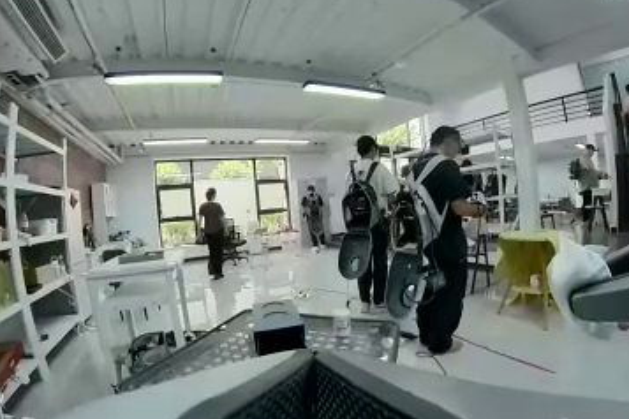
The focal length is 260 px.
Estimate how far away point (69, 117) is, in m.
2.488
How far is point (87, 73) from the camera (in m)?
2.087
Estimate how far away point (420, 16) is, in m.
2.090
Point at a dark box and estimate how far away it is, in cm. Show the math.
Location: (277, 324)
Edge pixels: (254, 329), (304, 325)
Size in the image = sqrt((304 - 254)**2 + (329 - 325)**2) = 50 px
Actual size ~ 14.5 cm
Distance = focal length * actual size / size in the image = 260 * 14.5 / 50 = 75.4 cm
